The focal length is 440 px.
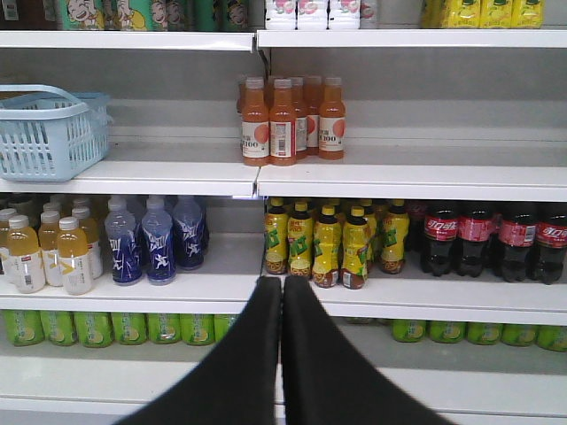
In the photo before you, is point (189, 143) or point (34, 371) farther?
point (34, 371)

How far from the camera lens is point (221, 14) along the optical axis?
1.090 m

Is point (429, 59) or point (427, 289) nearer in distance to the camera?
point (427, 289)

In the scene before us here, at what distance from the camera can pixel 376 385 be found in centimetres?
7.4

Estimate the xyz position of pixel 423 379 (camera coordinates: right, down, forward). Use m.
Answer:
(0.374, 0.469, 1.153)

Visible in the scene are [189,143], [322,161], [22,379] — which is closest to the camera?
[322,161]

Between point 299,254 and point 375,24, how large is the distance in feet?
1.934

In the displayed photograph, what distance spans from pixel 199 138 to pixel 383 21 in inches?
22.17

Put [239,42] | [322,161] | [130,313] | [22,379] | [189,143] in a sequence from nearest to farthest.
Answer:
1. [239,42]
2. [322,161]
3. [130,313]
4. [189,143]
5. [22,379]

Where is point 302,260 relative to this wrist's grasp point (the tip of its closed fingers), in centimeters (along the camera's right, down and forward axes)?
(4.8, 10.5, 84.8)

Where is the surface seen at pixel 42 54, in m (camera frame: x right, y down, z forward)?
(-0.646, -0.397, 1.201)

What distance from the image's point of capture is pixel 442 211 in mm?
1099

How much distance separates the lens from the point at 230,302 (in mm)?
939

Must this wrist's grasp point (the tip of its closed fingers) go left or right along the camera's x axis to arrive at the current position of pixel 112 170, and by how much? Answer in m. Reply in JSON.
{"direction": "left", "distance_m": 0.348}

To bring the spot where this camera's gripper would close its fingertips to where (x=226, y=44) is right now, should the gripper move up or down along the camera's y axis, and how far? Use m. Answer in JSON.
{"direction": "up", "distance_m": 0.325}

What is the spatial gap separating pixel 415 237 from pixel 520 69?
519 millimetres

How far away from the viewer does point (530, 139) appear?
1207 millimetres

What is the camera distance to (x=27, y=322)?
1255mm

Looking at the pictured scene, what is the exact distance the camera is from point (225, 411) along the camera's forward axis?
0.063 m

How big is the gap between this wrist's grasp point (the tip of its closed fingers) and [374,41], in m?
0.792

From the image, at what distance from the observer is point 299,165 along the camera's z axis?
91.9 cm

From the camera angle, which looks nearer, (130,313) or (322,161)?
(322,161)

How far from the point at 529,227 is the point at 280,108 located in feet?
2.216

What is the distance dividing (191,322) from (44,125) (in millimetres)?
533

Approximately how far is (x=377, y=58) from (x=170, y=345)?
2.934 feet

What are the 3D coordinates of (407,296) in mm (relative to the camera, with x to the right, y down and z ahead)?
(306, 232, 1058)

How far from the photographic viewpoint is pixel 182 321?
1.040m
